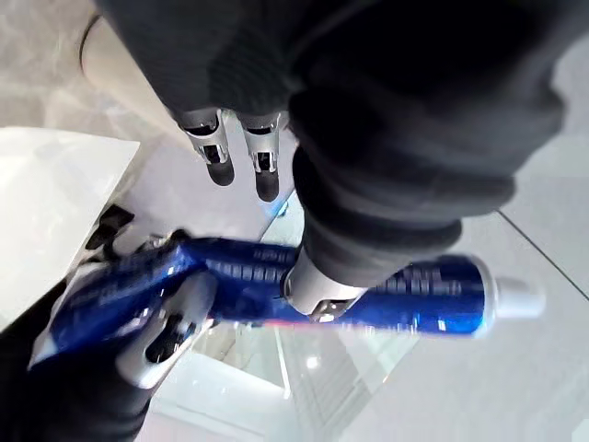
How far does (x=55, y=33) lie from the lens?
0.628ft

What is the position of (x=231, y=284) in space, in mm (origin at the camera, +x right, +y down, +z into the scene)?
(-34, 27, 136)

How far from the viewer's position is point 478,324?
0.120 metres

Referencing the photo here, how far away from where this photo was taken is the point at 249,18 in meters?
0.062

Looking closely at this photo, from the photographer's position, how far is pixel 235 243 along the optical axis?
0.140 metres

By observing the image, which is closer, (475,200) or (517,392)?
(475,200)

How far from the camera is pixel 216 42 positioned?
0.233 ft

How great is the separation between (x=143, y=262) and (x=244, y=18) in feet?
0.365

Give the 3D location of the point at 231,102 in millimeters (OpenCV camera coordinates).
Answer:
(-23, -42, 93)

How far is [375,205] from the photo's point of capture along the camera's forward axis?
64 mm

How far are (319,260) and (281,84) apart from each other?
5.2 cm

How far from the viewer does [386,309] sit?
0.127m

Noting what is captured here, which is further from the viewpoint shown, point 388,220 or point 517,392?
point 517,392

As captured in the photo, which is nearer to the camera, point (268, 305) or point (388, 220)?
point (388, 220)

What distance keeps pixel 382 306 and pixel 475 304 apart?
3.9cm

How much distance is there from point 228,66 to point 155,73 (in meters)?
0.025

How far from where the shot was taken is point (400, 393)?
3.044 ft

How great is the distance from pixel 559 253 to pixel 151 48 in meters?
1.003

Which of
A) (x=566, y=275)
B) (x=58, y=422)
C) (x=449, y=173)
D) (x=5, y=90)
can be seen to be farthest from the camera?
(x=566, y=275)

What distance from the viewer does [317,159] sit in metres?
0.066

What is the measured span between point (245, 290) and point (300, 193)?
0.250 ft

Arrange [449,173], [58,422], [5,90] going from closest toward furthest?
[449,173] → [58,422] → [5,90]

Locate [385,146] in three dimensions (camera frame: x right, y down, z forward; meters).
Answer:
(0.017, -0.017, 0.056)
